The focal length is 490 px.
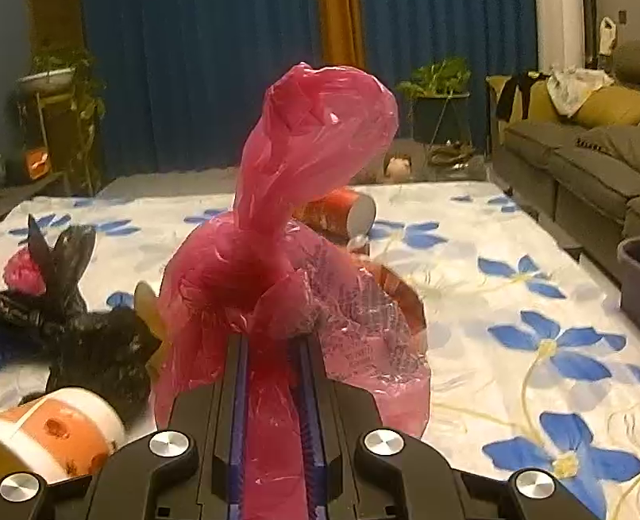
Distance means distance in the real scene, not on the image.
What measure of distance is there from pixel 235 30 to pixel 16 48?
5.000ft

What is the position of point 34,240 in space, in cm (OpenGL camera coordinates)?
(-24.2, 1.4, -36.9)

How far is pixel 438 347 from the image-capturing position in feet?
1.217

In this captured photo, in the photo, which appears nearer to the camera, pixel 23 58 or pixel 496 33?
pixel 23 58

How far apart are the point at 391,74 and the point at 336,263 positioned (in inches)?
136.19

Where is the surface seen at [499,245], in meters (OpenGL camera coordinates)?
(0.203, 0.014, -0.528)

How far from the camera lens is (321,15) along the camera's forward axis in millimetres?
3113

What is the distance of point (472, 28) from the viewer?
315.3 cm

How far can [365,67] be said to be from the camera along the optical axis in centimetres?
326.6

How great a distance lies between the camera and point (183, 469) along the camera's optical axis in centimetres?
7.1

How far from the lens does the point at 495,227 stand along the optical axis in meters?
0.579

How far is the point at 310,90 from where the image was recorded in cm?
10.6

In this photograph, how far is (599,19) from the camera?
9.261ft

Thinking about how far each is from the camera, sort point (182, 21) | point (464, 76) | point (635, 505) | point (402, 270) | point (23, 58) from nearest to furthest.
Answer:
1. point (635, 505)
2. point (402, 270)
3. point (464, 76)
4. point (23, 58)
5. point (182, 21)

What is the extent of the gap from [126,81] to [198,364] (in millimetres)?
3673

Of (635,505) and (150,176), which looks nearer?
(635,505)

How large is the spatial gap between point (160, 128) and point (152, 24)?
78.5 cm
